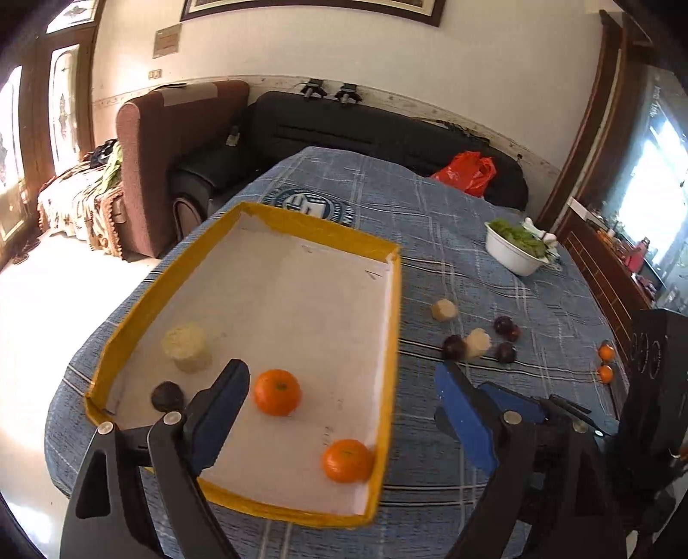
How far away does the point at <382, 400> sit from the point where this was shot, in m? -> 0.206
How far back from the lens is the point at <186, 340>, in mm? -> 189
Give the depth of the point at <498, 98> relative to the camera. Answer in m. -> 1.190
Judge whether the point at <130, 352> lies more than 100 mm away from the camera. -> yes
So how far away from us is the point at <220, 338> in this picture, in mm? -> 232
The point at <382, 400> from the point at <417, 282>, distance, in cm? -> 20.3
